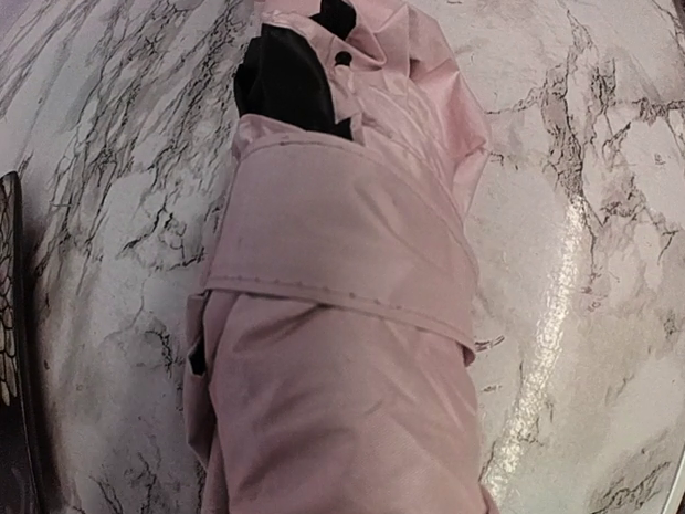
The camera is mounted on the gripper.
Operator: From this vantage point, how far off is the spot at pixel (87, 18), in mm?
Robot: 229mm
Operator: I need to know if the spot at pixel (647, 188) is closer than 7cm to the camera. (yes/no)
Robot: no
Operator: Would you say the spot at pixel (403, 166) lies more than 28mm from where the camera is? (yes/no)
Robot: yes
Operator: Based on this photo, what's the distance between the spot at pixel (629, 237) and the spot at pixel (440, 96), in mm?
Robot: 95mm
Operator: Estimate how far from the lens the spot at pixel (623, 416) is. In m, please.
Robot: 0.100m
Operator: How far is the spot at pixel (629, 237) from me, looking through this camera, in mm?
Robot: 117mm
